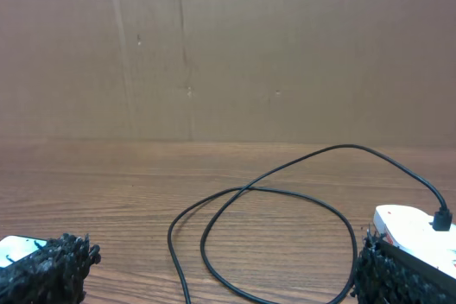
Relative to the gripper, is the phone @ (15,247) on the left?
a. Yes
b. No
a.
What is the forward (approach-axis) distance from the jaw tips to the phone @ (15,247)?
a. 6.0 centimetres
b. 10.9 centimetres
c. 19.5 centimetres
c.
